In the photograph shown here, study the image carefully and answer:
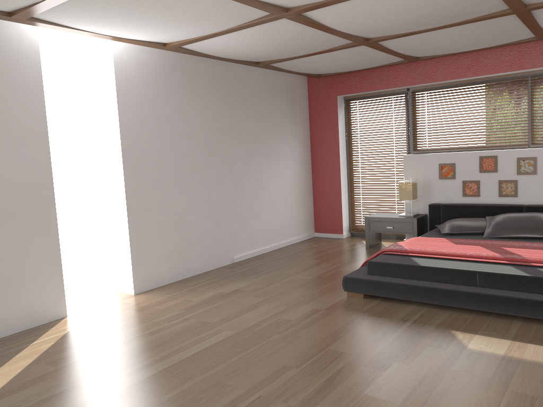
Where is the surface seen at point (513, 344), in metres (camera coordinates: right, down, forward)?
(1.55, 0.90, 3.01)

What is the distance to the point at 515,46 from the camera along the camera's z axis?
5.41m

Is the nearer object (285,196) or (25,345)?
(25,345)

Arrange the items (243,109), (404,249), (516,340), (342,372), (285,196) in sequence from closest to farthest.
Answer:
(342,372), (516,340), (404,249), (243,109), (285,196)

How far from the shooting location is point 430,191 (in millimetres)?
6080

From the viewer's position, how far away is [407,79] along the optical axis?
6.19 m

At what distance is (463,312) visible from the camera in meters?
3.62

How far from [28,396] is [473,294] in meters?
3.05

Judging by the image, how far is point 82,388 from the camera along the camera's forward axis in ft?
9.02

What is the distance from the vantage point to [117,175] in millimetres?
4586

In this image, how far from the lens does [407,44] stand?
4850mm

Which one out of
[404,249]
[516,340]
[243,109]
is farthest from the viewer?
[243,109]

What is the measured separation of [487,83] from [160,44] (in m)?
3.94

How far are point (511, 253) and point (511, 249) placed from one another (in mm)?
179

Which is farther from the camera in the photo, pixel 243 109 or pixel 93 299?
pixel 243 109

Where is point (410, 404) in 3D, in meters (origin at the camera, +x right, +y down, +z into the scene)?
(0.70, 1.01, 2.37)

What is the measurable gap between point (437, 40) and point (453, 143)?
1879 mm

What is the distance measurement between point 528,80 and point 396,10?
290 cm

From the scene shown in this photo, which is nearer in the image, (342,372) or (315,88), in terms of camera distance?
(342,372)

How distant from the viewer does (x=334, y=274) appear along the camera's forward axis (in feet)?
16.3

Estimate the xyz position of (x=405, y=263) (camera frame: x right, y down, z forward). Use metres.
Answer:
(1.14, 0.51, 4.01)

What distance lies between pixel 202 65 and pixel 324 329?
11.0ft

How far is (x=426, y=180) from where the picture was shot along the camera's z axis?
20.0 feet
